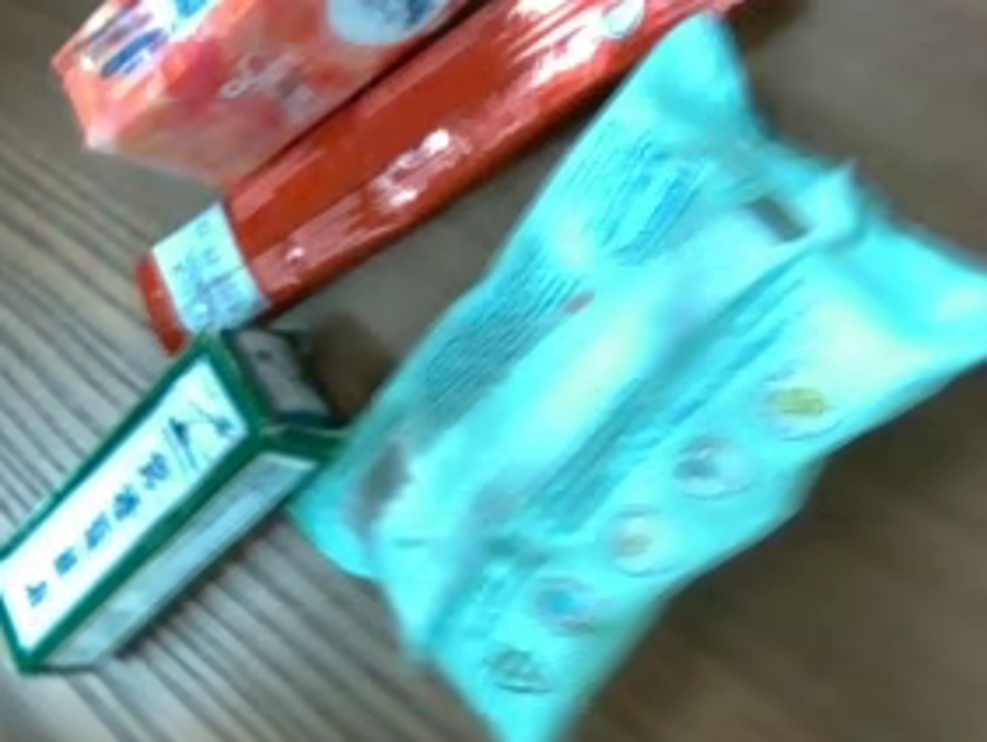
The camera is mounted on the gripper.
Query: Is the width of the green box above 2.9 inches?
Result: No
